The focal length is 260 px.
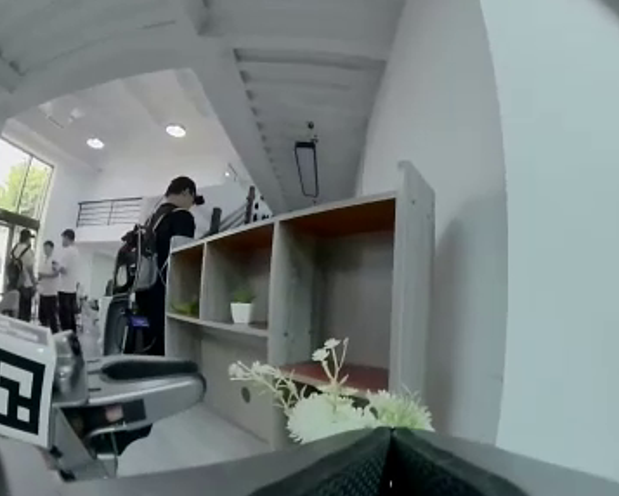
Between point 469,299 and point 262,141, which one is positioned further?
point 262,141

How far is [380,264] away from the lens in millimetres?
486

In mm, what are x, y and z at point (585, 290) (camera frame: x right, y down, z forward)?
(369, 40, 225)

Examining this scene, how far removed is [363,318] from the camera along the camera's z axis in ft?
1.60

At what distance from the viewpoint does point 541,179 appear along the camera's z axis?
0.28m

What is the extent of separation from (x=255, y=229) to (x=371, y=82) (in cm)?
199.9

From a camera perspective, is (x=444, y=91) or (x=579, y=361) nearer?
(x=579, y=361)

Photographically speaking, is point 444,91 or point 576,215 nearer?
point 576,215

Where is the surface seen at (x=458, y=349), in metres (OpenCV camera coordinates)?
(0.236, 0.161, 0.352)

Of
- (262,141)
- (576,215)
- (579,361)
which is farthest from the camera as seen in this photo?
(262,141)

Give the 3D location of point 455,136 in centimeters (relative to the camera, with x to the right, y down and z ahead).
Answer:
(28.1, -24.7, 48.1)

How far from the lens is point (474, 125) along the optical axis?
0.40 meters

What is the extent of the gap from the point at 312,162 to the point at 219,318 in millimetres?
2314

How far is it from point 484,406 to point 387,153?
1235mm

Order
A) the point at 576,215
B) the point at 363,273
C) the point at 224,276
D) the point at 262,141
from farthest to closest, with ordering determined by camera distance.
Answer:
the point at 262,141 → the point at 224,276 → the point at 363,273 → the point at 576,215

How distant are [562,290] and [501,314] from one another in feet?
0.33

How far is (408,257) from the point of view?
32.7 centimetres

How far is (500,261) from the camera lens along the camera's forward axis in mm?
284

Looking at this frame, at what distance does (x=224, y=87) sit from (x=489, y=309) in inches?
99.69

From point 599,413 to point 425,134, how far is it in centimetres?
76.9

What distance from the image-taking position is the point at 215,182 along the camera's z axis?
4.81 metres

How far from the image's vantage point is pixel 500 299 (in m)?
0.27

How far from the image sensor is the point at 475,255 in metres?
0.35
